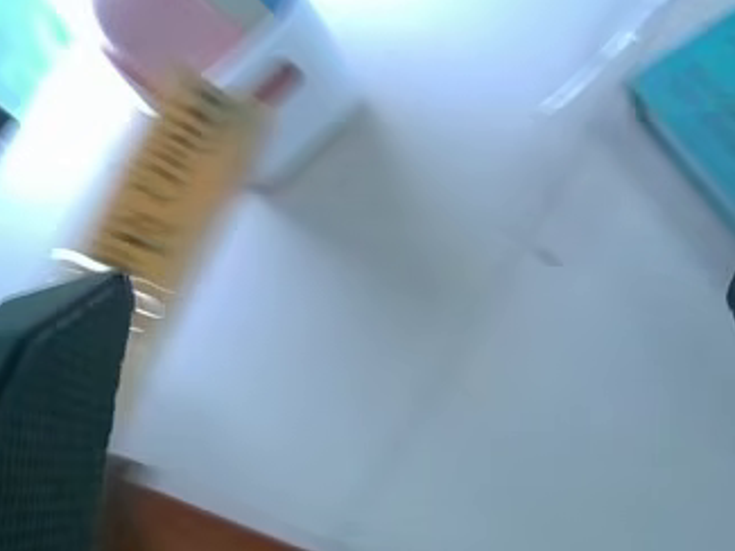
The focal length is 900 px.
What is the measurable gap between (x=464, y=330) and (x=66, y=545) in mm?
295

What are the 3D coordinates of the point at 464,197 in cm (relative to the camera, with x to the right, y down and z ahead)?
(4.3, -3.5, 39.6)

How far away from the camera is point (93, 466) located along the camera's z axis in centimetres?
8.9

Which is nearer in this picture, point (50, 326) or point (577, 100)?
point (50, 326)

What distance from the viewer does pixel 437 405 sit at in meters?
0.358

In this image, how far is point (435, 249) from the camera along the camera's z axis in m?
0.391

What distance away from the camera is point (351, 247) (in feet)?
1.336

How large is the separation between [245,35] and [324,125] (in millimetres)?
61

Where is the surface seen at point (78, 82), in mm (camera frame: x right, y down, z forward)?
(-185, -123, 557)

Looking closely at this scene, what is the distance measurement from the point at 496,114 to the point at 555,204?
0.057 m

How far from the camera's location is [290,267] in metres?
0.416

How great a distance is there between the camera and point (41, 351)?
76mm

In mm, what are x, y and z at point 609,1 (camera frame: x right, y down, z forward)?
(112, -128, 410)

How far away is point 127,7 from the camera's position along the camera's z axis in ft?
1.321

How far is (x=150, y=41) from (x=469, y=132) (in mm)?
155

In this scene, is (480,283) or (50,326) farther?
(480,283)

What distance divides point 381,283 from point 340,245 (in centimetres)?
3.0

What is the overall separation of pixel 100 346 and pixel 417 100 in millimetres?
353

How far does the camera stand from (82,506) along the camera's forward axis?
0.086 meters

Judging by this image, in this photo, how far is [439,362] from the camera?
14.42 inches
